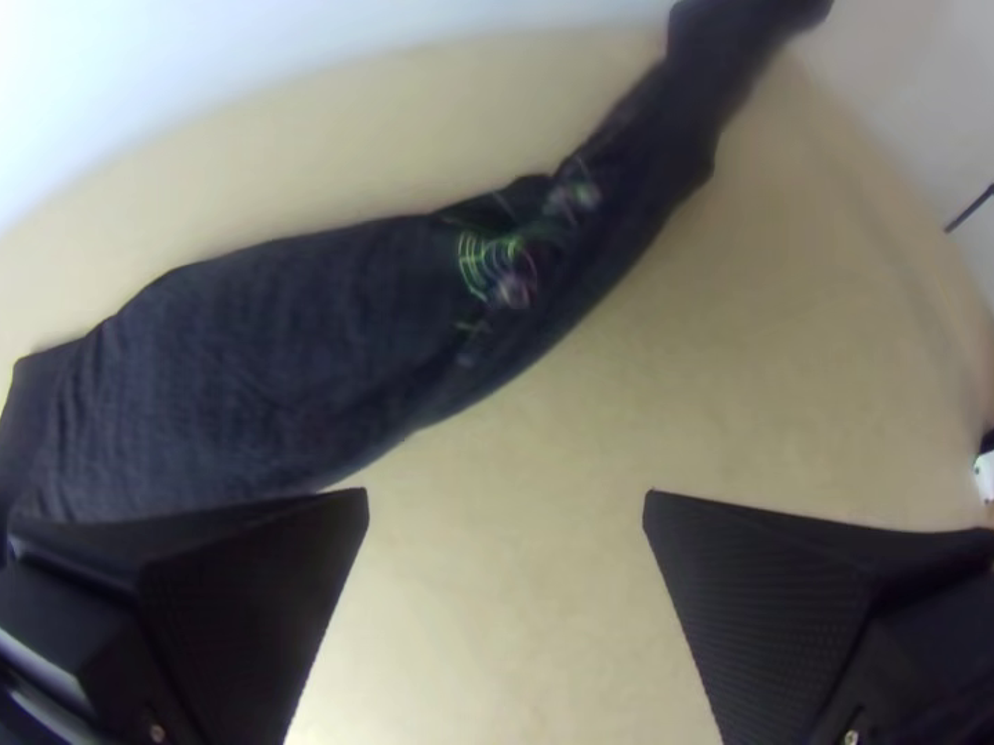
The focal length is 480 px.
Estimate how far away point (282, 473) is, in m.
0.228
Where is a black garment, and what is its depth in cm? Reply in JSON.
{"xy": [314, 342], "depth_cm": 23.4}
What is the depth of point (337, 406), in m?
0.234
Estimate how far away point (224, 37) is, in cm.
34.8
